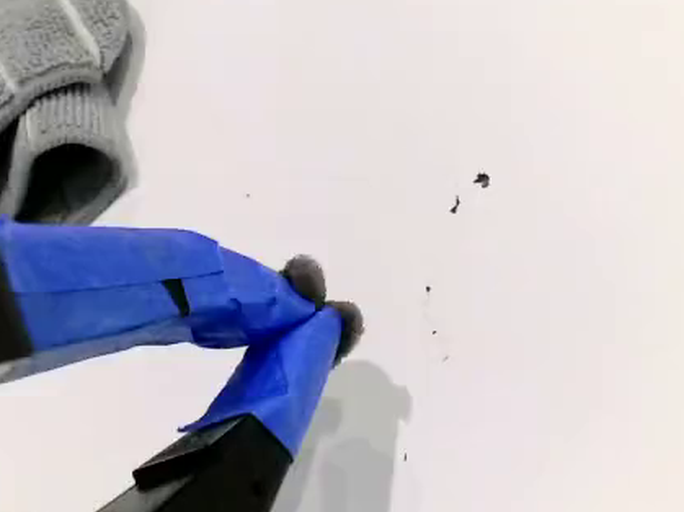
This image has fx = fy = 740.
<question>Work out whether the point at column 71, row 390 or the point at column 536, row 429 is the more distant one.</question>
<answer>the point at column 71, row 390</answer>
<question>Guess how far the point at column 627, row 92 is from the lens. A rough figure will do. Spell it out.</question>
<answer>one hundred sixty millimetres</answer>
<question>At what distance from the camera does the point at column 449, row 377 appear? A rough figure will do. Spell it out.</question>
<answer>one hundred fifty-six millimetres</answer>
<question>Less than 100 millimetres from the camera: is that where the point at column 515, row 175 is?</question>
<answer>no</answer>
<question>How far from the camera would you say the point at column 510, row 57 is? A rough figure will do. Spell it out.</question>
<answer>one hundred seventy-nine millimetres</answer>
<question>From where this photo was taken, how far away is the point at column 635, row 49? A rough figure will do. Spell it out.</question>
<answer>one hundred sixty-three millimetres</answer>
